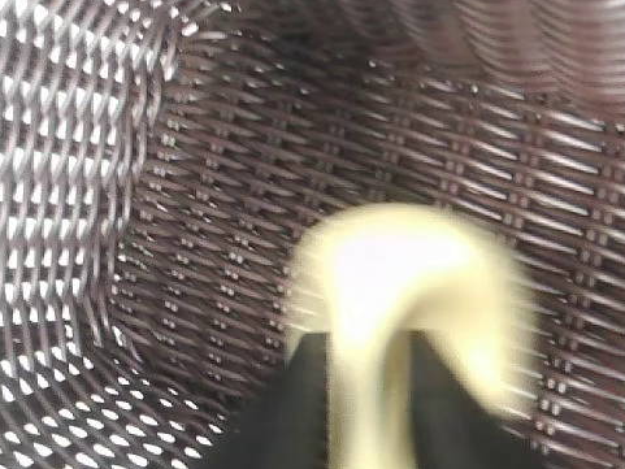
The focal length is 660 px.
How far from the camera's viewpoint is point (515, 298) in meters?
0.184

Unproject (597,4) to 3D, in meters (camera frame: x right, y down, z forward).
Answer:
(0.055, -0.044, 0.125)

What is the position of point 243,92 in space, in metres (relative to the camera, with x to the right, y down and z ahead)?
(-0.023, -0.047, 0.221)

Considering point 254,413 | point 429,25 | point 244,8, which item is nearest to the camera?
point 254,413

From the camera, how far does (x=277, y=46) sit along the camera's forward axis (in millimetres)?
217

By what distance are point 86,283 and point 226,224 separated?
53mm

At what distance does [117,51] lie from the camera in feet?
0.699

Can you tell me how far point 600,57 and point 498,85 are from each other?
4.1 cm

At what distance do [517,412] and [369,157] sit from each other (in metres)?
0.085

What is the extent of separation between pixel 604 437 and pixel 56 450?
0.150m

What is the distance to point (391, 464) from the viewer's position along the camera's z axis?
0.111 m

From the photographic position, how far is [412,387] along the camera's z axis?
9.7cm

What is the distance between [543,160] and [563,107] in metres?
0.016

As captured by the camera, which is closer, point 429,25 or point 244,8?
point 429,25

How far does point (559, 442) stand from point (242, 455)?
0.417 ft

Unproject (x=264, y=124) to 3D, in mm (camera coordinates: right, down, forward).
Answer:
(-16, -36, 218)

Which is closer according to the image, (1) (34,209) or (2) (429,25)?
(2) (429,25)

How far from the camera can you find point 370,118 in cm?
20.4

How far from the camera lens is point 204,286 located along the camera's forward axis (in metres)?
0.222

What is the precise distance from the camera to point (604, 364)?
0.176 m

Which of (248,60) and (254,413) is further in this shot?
(248,60)

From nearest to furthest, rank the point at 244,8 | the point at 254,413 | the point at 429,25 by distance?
1. the point at 254,413
2. the point at 429,25
3. the point at 244,8

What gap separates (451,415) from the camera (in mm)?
88
